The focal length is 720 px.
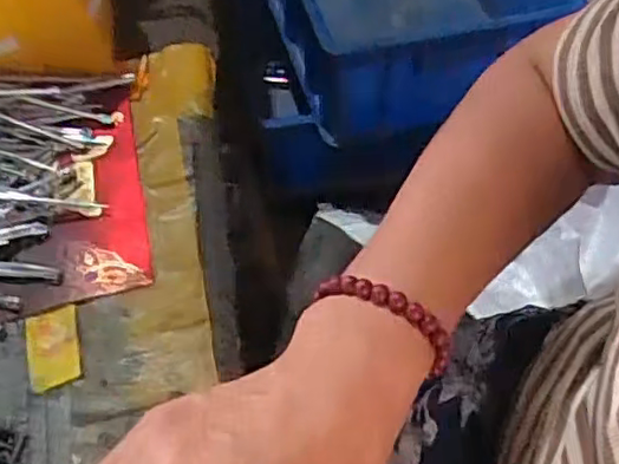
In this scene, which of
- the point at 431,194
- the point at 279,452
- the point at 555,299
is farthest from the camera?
the point at 555,299

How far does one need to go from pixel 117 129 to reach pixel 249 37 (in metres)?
0.707

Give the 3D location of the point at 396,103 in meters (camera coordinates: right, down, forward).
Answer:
(0.106, -0.156, 0.856)

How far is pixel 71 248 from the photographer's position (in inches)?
16.46

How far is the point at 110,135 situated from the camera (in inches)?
18.51

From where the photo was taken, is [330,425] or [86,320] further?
[86,320]

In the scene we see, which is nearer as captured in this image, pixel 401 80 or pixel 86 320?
pixel 86 320

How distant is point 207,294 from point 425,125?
0.584 metres

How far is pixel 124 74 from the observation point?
49.5 centimetres

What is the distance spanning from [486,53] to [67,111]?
494 millimetres

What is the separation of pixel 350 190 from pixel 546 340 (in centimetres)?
54.8

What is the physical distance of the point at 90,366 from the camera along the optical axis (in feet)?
1.230

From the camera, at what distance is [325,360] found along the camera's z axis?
28.4 centimetres

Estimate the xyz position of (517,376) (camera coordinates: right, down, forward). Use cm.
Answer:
(14.6, 10.0, 49.3)

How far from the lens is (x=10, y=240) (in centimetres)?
41.7

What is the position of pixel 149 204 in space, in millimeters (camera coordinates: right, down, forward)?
(-92, -17, 433)

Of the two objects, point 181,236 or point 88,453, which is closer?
point 88,453

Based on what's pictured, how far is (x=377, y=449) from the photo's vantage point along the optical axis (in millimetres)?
272

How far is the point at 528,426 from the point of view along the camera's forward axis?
446 millimetres

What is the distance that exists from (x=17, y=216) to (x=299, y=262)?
54.3 cm

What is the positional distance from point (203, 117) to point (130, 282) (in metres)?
0.131

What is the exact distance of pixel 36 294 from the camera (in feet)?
1.324

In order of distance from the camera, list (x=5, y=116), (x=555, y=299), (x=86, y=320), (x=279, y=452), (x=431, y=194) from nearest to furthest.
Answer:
(x=279, y=452), (x=431, y=194), (x=86, y=320), (x=5, y=116), (x=555, y=299)
